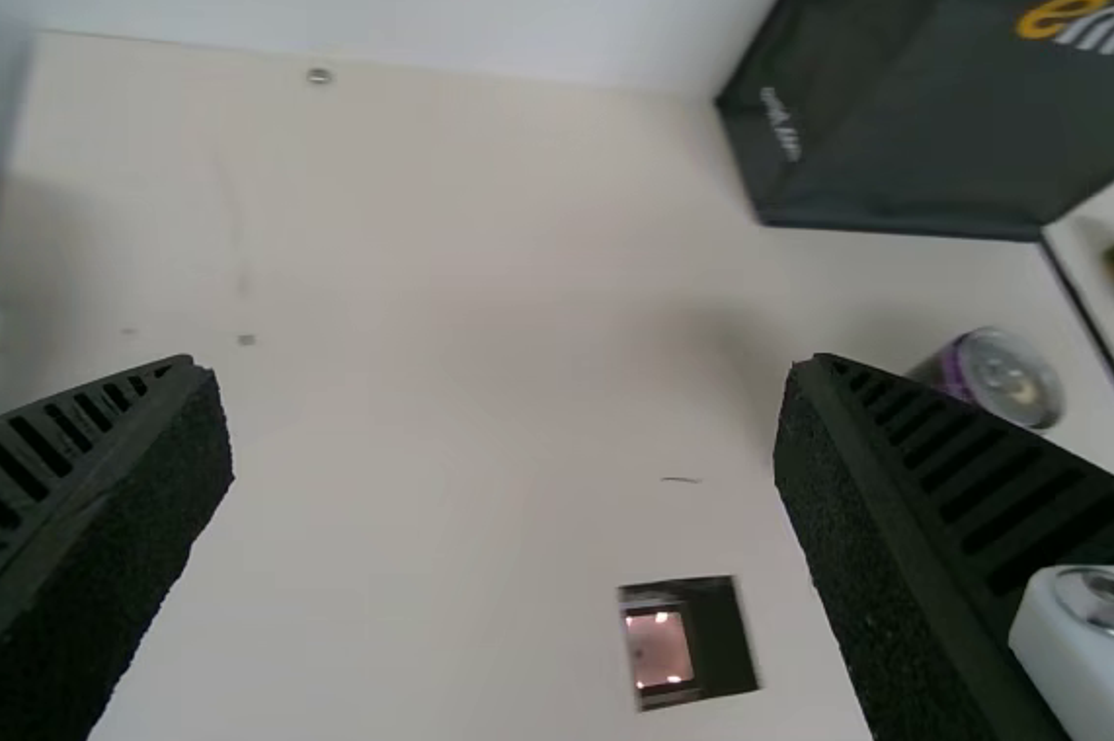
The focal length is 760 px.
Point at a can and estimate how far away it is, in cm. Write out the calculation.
Location: (1001, 377)
Opposite edges: (943, 347), (1064, 401)
Size in pixels = sqrt((1064 - 943)**2 + (401 - 347)**2) = 133 px
True size ~ 5.7 cm
Depth = focal length * true size / size in pixels = 760 * 5.7 / 133 = 32.6 cm
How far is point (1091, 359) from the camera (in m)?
0.595
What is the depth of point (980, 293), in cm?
59.8
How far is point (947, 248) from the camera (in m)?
0.615
